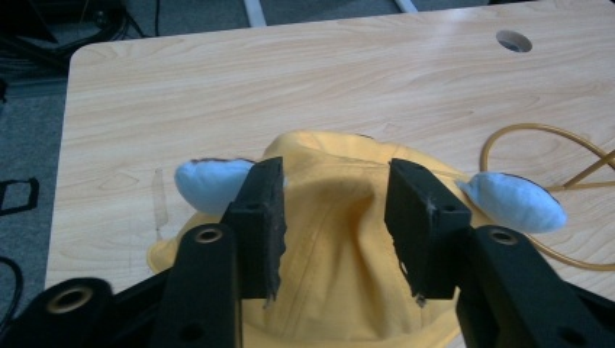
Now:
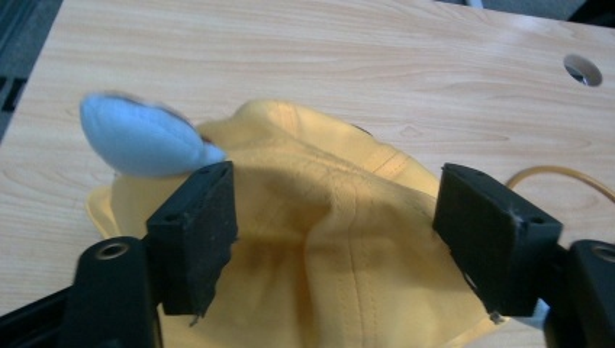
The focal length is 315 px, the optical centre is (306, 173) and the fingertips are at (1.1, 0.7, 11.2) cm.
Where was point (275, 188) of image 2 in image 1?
[324, 196]
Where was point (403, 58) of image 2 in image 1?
[366, 69]
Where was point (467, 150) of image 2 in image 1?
[442, 130]
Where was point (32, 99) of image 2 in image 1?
[66, 185]
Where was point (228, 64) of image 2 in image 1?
[222, 112]
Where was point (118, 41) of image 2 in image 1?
[123, 117]
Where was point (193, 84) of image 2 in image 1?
[199, 137]
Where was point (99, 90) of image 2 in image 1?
[120, 163]
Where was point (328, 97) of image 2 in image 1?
[315, 118]
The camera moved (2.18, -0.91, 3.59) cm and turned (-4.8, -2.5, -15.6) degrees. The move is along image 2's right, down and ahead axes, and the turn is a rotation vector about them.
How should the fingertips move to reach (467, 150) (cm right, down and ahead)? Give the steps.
Same point in image 1: (442, 130)
Lens distortion: small
Corrected for the turn = (442, 130) rotated by (4.8, 2.5, 15.6) degrees = (470, 143)
Shift in y = 143 - 150 = -7 px, too small to triangulate
Depth by eye ≈ 28.9 cm
Right of the camera ≈ 14.9 cm
Down from the camera ≈ -2.2 cm
Offset = (right, down, depth) - fingertips = (14.9, -2.2, 28.9) - (1.1, 0.7, 11.2) = (13.8, -2.9, 17.7) cm
Would the fingertips close on that exact spot? no
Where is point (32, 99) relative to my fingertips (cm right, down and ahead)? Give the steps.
Same point in image 1: (66, 185)
Lens distortion: small
Corrected for the turn = (66, 185) rotated by (4.8, 2.5, 15.6) degrees = (94, 97)
Shift in x = 94 - 32 = 62 px
Pixels from centre = 94 - 306 = -212 px
Depth = (focal length · move right - pixels from centre · move ahead) / shift = (315 · 2.18 - (-212) · 3.59) / 62 = (686.7 - (-761.08)) / 62 = 1447.78 / 62 = 23.4 cm
Right of the camera ≈ -20.5 cm
Down from the camera ≈ -5.6 cm
Offset = (right, down, depth) - fingertips = (-20.5, -5.6, 23.4) - (1.1, 0.7, 11.2) = (-21.6, -6.3, 12.2) cm
Would the fingertips close on that exact spot? no
